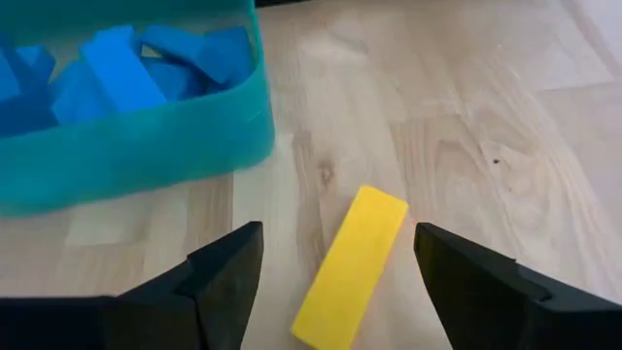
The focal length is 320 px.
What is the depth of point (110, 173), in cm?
16.4
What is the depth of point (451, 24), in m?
0.23
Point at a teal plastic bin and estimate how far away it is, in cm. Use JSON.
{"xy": [199, 137], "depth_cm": 15.2}
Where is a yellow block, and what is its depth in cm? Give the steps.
Location: (327, 321)
Edge pixels: (325, 259), (376, 282)
Apparent span = √((376 - 325)² + (282 - 259)²) = 56 px
Real span ≈ 2.4 cm
Distance from the camera = focal length · real span / apparent span = 320 · 2.4 / 56 = 13.7 cm
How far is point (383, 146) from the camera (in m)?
0.18
